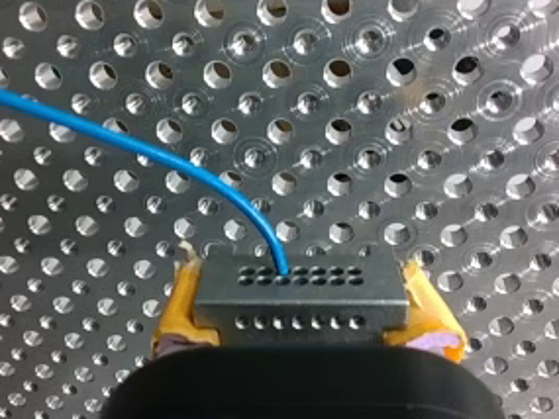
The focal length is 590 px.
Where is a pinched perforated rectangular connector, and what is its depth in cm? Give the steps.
Position in the image: (332, 304)
Opposite edges: (197, 300), (406, 300)
Apparent size = 406 - 197 = 209 px
True size ≈ 4.3 cm
Distance from the camera = focal length * true size / apparent size = 590 * 4.3 / 209 = 12.1 cm
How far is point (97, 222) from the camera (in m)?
0.23
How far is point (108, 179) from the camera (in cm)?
22.2
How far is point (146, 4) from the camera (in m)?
0.19
